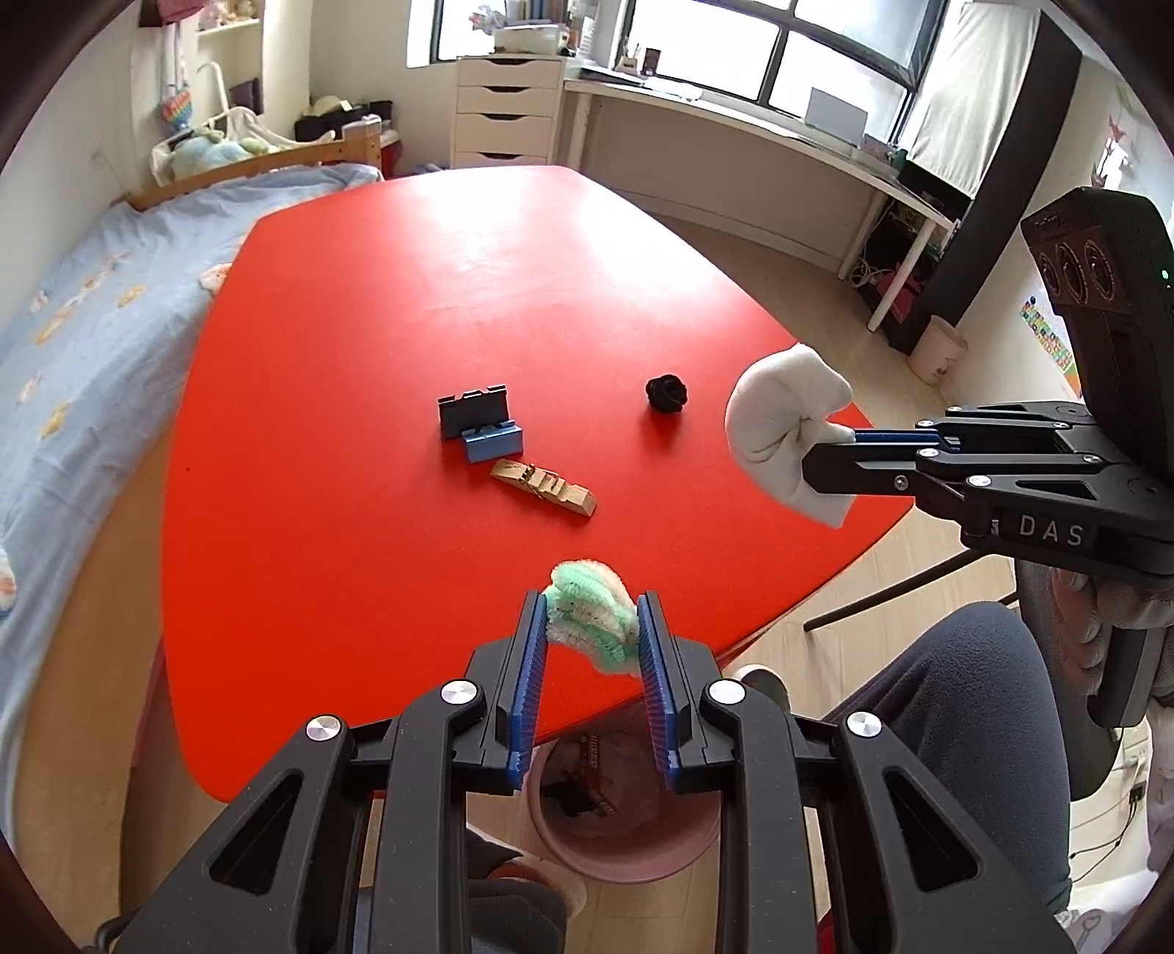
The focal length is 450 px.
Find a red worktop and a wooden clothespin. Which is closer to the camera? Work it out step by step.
Red worktop: pixel (455, 293), depth ≈ 34.2 cm
Wooden clothespin: pixel (544, 488), depth ≈ 23.6 cm
Compare the depths: 23.6 < 34.2
Closer to the camera: wooden clothespin
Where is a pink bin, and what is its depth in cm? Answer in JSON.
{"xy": [624, 828], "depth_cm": 48.5}
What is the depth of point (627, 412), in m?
0.286
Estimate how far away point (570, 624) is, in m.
0.113
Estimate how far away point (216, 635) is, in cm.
16.2
